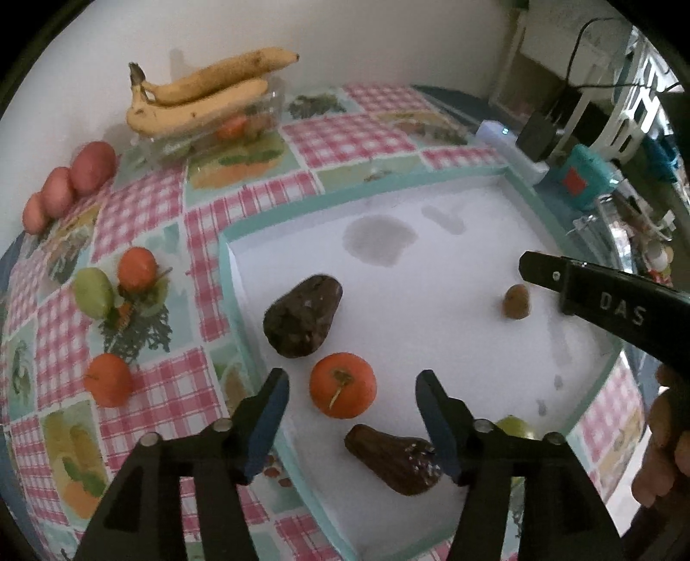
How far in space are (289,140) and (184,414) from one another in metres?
0.282

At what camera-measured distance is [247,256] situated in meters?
0.186

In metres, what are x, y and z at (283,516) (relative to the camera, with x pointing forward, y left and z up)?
(0.120, 0.041, -0.131)

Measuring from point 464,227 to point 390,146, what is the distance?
0.406 ft

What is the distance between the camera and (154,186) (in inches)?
8.49

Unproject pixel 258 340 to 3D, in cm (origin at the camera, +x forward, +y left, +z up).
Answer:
(16.3, 5.9, -2.4)

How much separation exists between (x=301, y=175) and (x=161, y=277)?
0.153 metres

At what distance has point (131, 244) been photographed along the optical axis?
18.3 centimetres

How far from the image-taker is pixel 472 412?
15.4cm

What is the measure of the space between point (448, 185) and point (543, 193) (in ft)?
0.609

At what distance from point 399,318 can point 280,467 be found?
0.408ft

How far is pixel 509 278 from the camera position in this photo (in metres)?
0.200

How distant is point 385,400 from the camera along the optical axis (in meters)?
0.154

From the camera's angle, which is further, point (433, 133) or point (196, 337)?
point (433, 133)

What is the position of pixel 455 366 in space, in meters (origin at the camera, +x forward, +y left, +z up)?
(0.166, -0.071, -0.043)

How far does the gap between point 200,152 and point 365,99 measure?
0.256 m

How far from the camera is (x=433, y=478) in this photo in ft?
0.365

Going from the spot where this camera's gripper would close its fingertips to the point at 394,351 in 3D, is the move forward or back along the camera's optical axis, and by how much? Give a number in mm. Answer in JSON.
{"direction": "forward", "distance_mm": 37}

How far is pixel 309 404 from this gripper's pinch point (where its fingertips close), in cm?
4.0

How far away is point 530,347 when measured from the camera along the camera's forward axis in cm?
17.5

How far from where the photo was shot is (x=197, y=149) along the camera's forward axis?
239 mm

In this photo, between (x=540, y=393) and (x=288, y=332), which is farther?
(x=540, y=393)

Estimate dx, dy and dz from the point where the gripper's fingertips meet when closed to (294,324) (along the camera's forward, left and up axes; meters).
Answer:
(0.005, 0.028, 0.024)

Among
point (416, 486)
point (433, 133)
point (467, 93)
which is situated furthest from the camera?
point (467, 93)

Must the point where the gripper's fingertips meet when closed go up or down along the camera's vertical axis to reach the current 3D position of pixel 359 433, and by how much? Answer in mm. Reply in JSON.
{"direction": "down", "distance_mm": 35}

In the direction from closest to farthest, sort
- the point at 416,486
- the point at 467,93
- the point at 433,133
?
the point at 416,486 < the point at 433,133 < the point at 467,93

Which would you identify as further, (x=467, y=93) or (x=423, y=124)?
(x=467, y=93)
